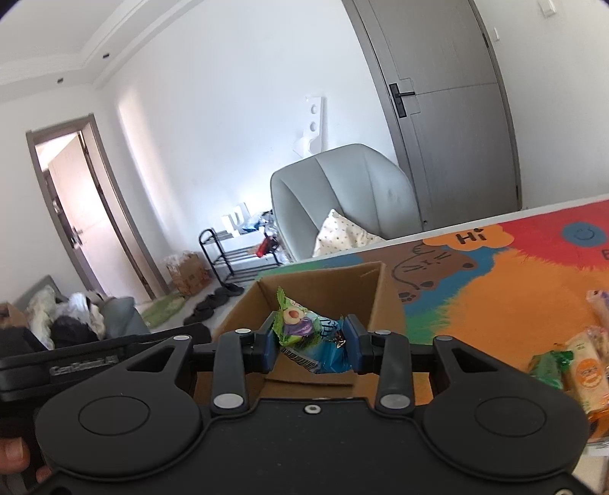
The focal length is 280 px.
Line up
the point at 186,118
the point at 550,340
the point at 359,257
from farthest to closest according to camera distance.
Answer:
1. the point at 186,118
2. the point at 359,257
3. the point at 550,340

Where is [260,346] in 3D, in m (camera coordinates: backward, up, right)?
(-0.099, -0.035, -0.019)

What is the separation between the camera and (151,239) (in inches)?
98.24

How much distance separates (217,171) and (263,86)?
0.76 m

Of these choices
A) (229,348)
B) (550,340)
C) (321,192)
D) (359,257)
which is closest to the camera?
(229,348)

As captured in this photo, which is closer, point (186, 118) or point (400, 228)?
point (400, 228)

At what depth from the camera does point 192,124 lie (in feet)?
6.44

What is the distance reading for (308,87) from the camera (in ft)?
5.50

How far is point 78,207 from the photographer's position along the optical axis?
229.2 centimetres

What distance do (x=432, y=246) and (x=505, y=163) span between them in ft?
5.54

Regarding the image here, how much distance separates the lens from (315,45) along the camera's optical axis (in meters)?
1.52

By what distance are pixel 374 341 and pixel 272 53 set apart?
2070mm

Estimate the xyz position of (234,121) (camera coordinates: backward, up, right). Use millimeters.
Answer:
(-1888, 957, -573)

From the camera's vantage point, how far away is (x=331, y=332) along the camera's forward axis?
0.415 feet

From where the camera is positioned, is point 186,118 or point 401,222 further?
point 186,118

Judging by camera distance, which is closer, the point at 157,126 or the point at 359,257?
the point at 359,257

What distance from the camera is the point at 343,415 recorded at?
0.05m

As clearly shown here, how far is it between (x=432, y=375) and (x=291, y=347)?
65 mm

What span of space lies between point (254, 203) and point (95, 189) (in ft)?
5.56

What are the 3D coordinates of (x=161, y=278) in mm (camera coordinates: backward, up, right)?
(-2598, -271, -1537)

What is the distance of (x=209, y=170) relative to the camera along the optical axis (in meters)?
2.12

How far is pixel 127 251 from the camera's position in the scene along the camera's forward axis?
7.944 ft

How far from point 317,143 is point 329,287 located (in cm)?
163.8
